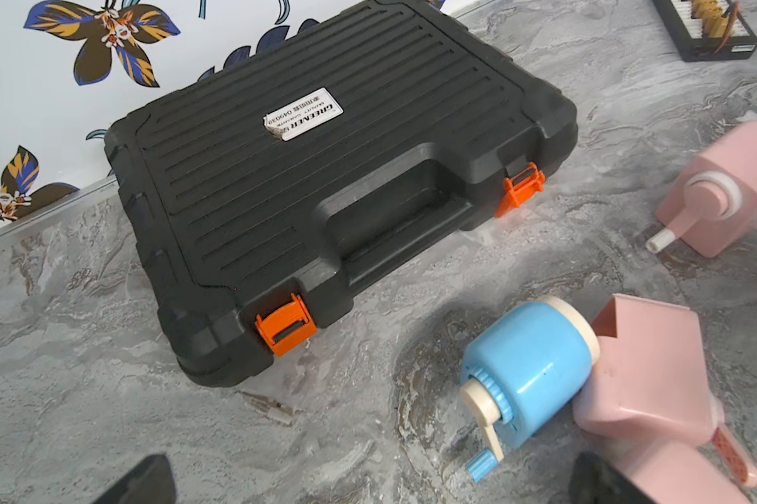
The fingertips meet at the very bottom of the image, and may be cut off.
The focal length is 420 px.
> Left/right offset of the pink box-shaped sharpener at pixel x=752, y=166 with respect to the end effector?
0.265 metres to the right
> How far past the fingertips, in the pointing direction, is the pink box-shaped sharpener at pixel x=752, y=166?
0.222 metres
